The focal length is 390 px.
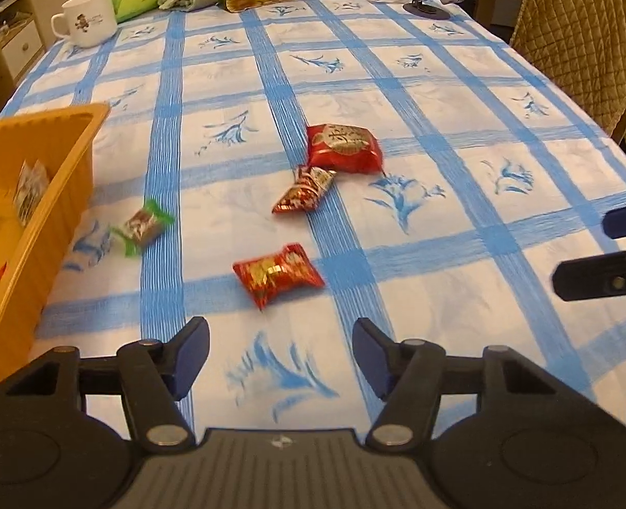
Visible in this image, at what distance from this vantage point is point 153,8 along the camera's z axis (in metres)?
0.569

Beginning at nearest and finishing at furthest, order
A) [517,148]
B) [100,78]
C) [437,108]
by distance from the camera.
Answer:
1. [517,148]
2. [437,108]
3. [100,78]

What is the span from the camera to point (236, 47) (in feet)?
1.447

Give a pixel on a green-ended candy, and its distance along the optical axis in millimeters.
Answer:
(142, 226), 245 millimeters

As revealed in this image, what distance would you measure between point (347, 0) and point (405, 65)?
10.84 inches

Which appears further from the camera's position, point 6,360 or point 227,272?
point 227,272

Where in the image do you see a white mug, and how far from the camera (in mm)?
(83, 17), 430 mm

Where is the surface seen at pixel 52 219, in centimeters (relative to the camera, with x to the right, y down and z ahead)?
(-16.6, -2.0, 20.5)

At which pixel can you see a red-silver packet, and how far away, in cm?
(305, 189), 26.5 cm

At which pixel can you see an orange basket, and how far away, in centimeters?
[48, 213], 18.4 centimeters

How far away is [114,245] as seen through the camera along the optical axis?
0.250 m

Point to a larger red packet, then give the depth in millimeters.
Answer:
(343, 148), 277 millimeters

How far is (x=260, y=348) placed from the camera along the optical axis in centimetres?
21.2

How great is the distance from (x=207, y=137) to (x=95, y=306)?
0.591 feet

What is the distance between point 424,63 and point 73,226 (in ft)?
1.412

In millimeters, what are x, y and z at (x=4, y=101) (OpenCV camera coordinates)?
(-991, -485, 872)

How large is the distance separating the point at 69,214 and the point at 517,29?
3.631ft

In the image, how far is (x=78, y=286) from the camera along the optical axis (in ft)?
0.749

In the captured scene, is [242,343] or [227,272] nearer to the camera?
[242,343]

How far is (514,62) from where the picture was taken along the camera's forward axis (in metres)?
0.461

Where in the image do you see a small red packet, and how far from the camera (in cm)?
[277, 274], 22.4 cm

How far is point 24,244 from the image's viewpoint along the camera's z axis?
0.547ft

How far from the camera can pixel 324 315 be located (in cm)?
22.6
